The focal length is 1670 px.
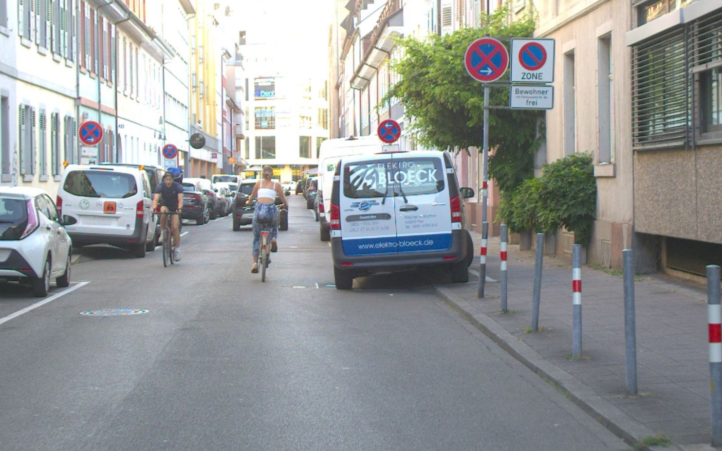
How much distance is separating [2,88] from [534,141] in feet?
41.0

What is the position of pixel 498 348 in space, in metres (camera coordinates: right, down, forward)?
(1.23, 1.09, 14.95)

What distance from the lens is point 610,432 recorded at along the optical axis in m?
9.94

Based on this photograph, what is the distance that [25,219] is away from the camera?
21.9m

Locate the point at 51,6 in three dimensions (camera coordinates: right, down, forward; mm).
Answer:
(-8320, -5846, 44564)

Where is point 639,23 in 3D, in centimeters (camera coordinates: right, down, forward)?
(388, -280, 2328)

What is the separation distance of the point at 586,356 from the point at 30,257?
408 inches

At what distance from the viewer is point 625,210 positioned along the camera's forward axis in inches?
966

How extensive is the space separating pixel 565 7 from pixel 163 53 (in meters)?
48.9

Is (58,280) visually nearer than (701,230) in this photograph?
No

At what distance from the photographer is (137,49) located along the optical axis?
217 ft

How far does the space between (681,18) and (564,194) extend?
637cm

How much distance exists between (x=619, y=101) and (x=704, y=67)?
20.4 feet

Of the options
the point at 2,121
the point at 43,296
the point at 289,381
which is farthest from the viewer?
the point at 2,121

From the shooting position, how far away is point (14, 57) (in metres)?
38.8

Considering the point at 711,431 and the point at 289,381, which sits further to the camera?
the point at 289,381

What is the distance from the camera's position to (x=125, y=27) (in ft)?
205

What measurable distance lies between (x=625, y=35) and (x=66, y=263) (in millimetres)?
8945

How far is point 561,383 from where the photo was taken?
12354 mm

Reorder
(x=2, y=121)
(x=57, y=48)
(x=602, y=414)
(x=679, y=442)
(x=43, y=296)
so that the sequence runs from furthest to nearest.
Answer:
(x=57, y=48)
(x=2, y=121)
(x=43, y=296)
(x=602, y=414)
(x=679, y=442)

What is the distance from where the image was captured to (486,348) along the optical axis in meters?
14.7

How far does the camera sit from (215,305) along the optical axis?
19.3 m

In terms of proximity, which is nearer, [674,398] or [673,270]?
[674,398]
